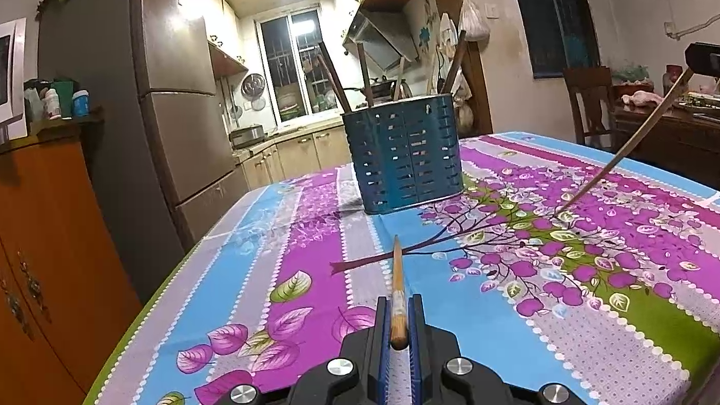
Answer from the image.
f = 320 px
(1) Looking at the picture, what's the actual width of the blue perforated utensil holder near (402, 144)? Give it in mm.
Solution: 143 mm
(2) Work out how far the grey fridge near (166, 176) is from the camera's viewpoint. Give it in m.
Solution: 0.728 m
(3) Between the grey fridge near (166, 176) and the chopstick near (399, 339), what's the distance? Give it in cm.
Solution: 92.7 cm
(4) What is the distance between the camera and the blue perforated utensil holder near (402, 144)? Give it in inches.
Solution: 15.6 in
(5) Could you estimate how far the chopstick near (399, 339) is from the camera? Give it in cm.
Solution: 10.8 cm
